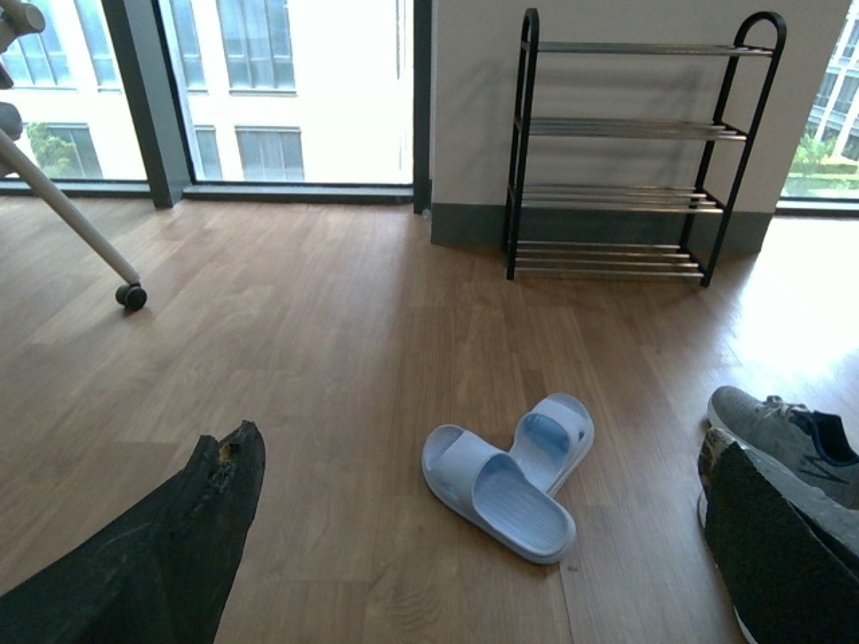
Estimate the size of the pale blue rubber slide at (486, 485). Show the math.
Real span ≈ 22.8 cm
Edge pixels: (425, 444), (572, 544)
Span in the image = √((572 - 425)² + (544 - 444)²) = 178 px
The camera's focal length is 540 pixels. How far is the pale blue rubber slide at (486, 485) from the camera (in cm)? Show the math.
Depth = focal length · real span / span in the image = 540 · 22.8 / 178 = 69.2 cm
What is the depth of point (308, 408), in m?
0.873
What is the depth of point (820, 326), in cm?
108.7
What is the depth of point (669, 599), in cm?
61.0
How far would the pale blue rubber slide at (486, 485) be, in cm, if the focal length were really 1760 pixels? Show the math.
Depth = focal length · real span / span in the image = 1760 · 22.8 / 178 = 225.4 cm
